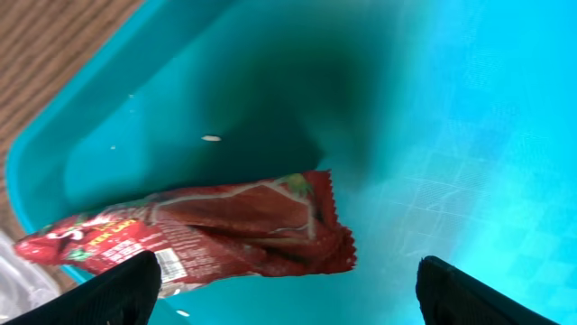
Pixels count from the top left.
1. What up/down adjustment of the end effector, in its own frame, centers it on the teal tray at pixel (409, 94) (cm)? Tell me briefly.
Should be 4.7 centimetres up.
2. With a tolerance of 1 centimetre, is the gripper pointed at the red snack wrapper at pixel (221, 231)?
No.
3. How far to the side of the end effector does the teal tray lie (cm)? Tell me briefly.
It comes to 4.6 centimetres right.
